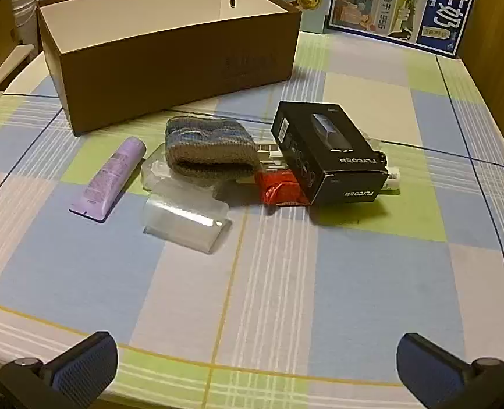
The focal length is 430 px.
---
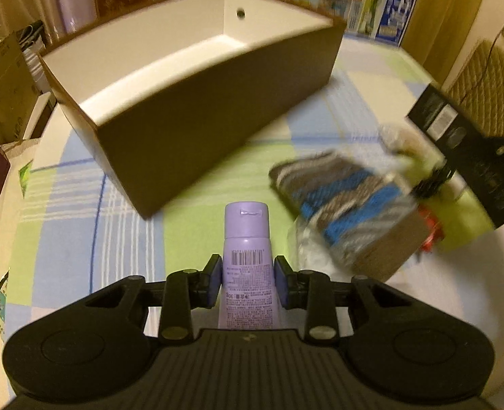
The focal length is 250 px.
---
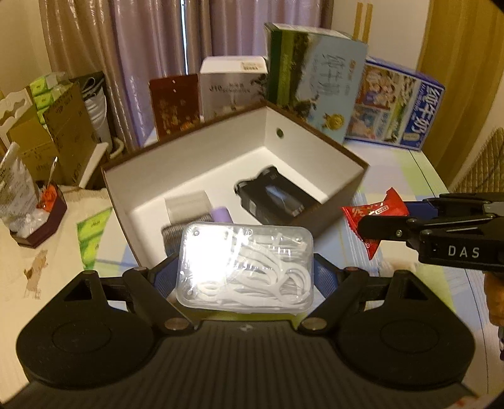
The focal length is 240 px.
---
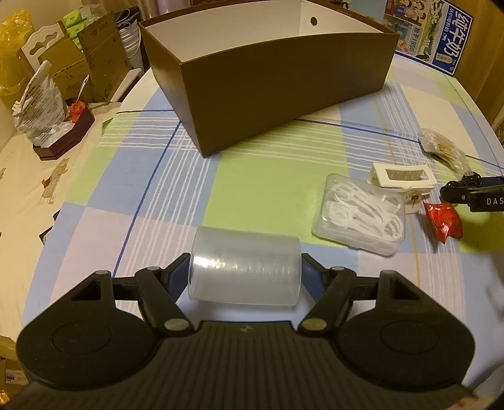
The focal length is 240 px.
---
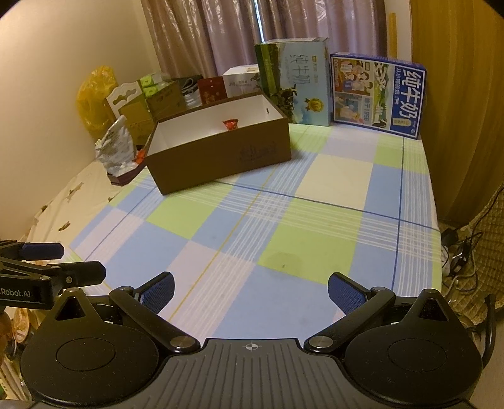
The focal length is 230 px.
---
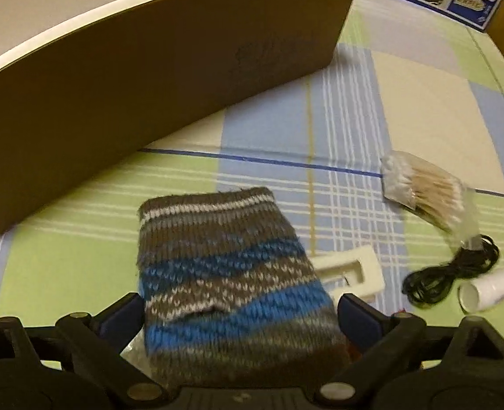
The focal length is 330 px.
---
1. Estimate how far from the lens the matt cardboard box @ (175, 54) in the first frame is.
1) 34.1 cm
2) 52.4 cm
2
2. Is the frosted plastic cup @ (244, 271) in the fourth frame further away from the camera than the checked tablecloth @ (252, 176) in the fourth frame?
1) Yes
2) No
2
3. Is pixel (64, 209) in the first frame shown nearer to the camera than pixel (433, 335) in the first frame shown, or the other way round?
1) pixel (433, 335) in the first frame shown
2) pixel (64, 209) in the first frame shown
1
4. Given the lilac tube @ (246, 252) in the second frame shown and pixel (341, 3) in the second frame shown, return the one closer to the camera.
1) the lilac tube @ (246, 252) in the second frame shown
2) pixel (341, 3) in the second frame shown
1
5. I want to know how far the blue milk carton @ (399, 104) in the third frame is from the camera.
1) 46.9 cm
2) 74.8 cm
1
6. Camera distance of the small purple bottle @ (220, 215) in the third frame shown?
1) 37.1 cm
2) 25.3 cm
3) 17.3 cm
1
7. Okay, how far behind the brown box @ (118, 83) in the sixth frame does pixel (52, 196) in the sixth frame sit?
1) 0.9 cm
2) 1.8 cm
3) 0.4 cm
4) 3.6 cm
4
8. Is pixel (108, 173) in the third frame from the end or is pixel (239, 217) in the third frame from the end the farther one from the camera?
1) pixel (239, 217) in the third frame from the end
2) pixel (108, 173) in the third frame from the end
2
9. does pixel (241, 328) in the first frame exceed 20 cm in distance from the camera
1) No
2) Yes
2
